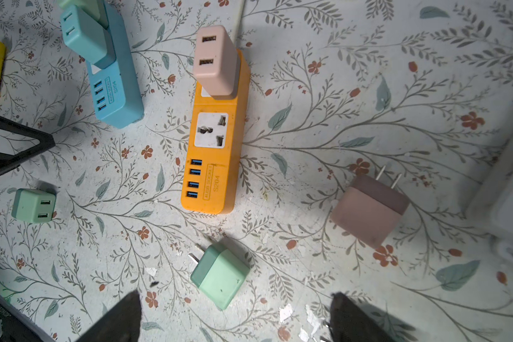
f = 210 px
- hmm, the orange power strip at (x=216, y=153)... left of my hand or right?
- Left.
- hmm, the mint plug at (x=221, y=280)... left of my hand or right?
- Left.
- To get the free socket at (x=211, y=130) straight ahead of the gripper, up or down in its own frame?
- Up.
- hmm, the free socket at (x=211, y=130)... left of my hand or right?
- Left.
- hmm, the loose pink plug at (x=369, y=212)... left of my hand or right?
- Right.
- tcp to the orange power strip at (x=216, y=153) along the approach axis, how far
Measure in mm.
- 139 millimetres.
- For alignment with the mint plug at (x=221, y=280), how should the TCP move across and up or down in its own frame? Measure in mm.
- 12 millimetres left, then 80 millimetres down.
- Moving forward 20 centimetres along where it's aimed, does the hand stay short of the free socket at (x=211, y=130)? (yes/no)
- No.
